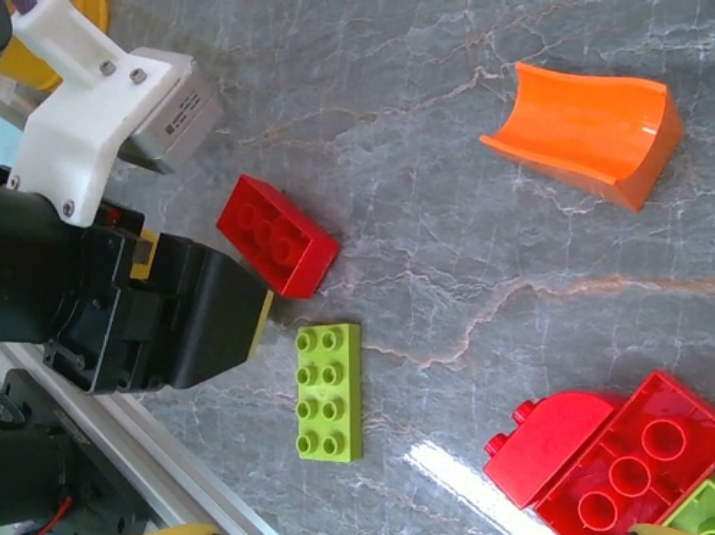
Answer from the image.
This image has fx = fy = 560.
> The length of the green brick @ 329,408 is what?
It's 6.2 cm long.
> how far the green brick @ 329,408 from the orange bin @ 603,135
16.3 cm or so.
